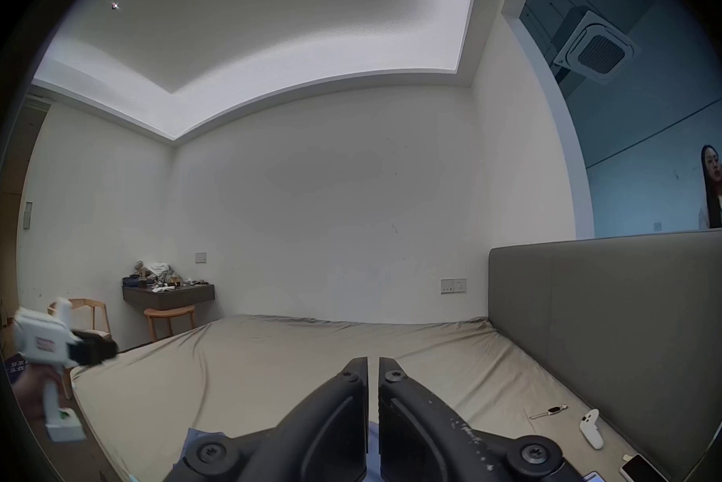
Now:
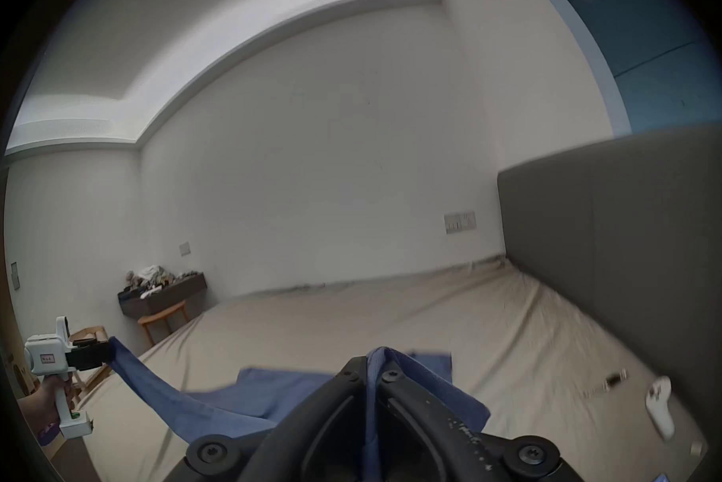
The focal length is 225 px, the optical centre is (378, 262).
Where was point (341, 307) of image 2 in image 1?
[346, 342]
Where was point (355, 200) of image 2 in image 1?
[369, 254]
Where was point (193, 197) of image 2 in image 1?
[220, 213]
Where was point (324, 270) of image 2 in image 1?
[331, 309]
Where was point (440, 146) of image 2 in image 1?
[447, 221]
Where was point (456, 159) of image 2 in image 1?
[458, 234]
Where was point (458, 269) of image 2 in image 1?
[446, 326]
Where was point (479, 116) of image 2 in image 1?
[483, 199]
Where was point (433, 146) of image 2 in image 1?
[441, 220]
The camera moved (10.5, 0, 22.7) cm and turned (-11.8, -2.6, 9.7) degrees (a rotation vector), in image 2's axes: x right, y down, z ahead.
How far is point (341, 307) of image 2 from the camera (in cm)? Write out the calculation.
Same point in image 1: (346, 342)
Lens distortion: small
With the camera's turn undone = (346, 342) rotated by (11.8, 2.6, -9.7) degrees = (367, 296)
Disparity in x = 367 - 341 = 26 px
Pixels from centre = 367 - 378 = -11 px
Depth = (focal length * move right - pixels from centre * move ahead) / disparity = (225 * 10.5 - (-11) * 22.7) / 26 = (2362.5 - (-249.7)) / 26 = 2612.2 / 26 = 100.5 cm
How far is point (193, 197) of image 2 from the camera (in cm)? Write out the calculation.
Same point in image 1: (220, 213)
Lens distortion: too large to triangulate
Depth: about 138.8 cm
